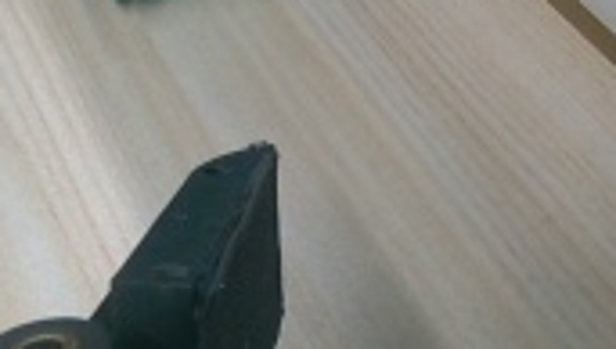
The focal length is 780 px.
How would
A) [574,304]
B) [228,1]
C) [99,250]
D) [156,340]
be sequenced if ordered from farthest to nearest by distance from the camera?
[228,1]
[99,250]
[574,304]
[156,340]

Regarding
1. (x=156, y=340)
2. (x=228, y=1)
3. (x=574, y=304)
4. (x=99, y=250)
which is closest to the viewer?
(x=156, y=340)

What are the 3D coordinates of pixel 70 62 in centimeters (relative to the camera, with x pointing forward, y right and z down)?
(17.5, -5.0, -2.4)

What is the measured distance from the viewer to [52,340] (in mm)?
71

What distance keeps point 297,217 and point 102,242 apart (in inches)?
1.44

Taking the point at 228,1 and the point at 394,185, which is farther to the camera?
the point at 228,1

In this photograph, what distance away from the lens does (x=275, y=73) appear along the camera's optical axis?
0.538 feet

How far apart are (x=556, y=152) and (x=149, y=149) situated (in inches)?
3.13

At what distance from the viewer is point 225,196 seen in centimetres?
8.6

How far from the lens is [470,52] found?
0.16m

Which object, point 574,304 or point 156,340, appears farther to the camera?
point 574,304

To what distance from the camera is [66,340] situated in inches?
2.80

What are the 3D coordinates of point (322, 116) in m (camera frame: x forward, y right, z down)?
(0.156, 0.003, -0.012)

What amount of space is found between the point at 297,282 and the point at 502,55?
6.2 cm

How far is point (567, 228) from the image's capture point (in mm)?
135

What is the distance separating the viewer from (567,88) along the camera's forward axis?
149 mm

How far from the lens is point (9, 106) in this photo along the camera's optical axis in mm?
172

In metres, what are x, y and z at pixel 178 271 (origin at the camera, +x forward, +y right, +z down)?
(0.073, -0.011, 0.009)

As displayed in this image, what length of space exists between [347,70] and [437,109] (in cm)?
2.1

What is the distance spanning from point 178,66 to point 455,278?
0.247ft

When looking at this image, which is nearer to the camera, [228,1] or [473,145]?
[473,145]

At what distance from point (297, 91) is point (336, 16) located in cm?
2.1

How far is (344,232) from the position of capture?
0.14 metres
